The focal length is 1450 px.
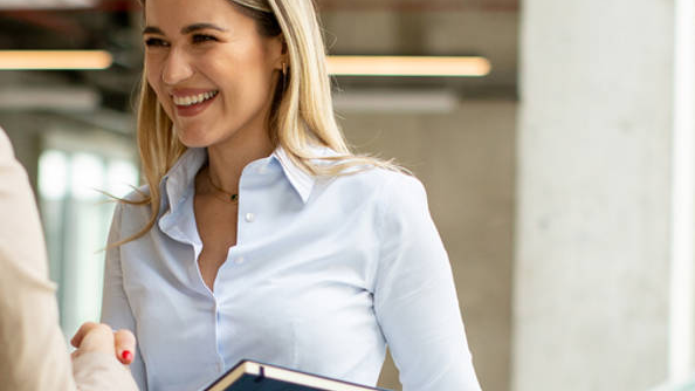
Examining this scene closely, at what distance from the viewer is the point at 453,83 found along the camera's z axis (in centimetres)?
1356

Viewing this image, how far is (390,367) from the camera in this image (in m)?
12.5

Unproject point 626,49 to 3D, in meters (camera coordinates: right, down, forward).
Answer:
(1.00, -0.53, 5.37)

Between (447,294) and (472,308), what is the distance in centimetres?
1271

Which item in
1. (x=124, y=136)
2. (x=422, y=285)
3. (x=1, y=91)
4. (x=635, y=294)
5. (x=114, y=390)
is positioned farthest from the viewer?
(x=124, y=136)

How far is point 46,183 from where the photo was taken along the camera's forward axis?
639 inches

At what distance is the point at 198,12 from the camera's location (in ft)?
5.99

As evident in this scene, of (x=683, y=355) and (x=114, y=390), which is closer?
(x=114, y=390)

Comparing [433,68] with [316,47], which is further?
[433,68]

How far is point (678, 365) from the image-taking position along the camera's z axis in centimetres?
567

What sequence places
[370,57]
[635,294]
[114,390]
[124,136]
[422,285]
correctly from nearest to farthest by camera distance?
[114,390] → [422,285] → [635,294] → [370,57] → [124,136]

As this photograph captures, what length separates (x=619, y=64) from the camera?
17.6 ft

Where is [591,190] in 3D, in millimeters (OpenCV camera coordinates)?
(874, -18, 5349)

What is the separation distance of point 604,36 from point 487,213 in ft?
29.9

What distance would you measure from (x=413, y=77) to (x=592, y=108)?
6838 millimetres

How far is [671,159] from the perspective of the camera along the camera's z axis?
5.38 metres

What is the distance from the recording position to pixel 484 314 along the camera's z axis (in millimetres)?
14474

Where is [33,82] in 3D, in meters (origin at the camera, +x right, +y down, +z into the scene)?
(-3.24, -1.17, 14.72)

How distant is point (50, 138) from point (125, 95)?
2.03 metres

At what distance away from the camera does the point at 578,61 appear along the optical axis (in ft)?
17.6

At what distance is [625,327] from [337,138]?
3.61m

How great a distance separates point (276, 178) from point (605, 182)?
3.60m
